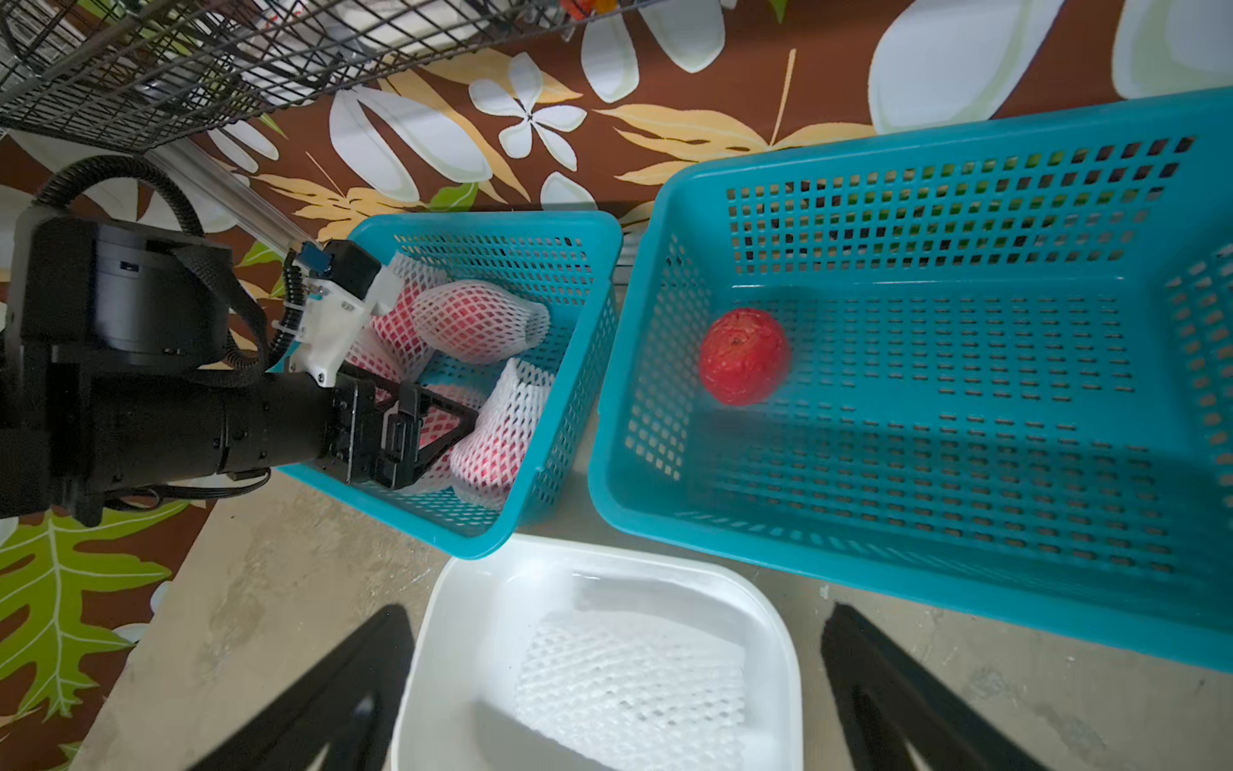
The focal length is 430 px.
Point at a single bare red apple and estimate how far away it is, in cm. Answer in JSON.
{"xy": [743, 358], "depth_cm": 30.3}
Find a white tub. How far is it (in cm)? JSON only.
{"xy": [459, 601], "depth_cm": 32.5}
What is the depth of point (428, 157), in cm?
43.5
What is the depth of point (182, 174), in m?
0.529
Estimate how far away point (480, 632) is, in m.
0.343
